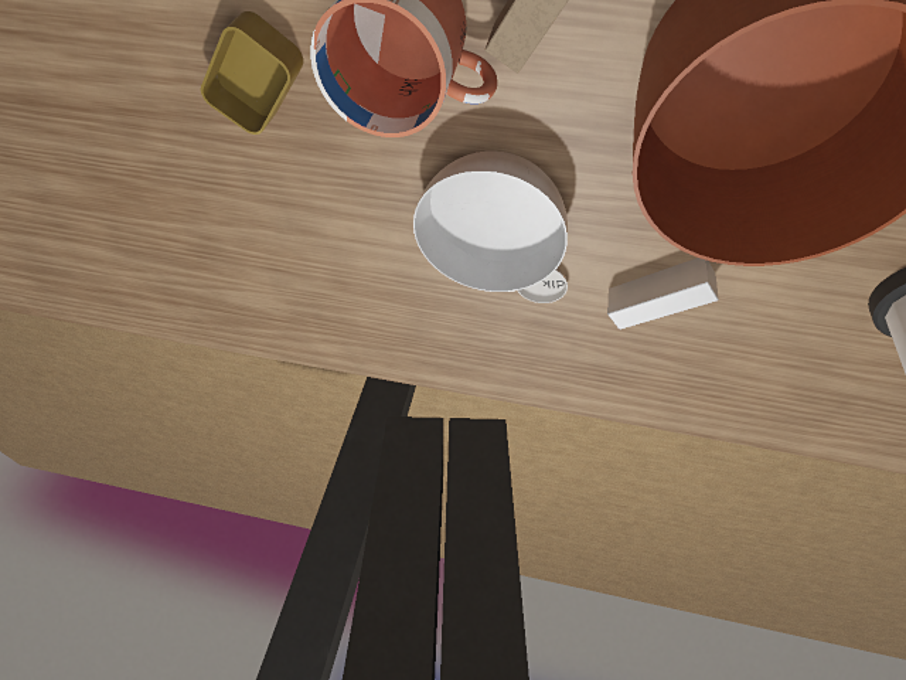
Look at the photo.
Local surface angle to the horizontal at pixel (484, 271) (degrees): 78
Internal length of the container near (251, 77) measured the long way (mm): 76
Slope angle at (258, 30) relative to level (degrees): 90
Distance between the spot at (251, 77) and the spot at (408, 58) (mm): 140
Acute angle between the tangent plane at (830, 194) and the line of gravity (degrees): 2
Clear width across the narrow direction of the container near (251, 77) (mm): 51
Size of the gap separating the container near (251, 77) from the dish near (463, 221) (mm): 133
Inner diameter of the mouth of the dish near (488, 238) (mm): 135
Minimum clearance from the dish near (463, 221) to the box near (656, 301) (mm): 80
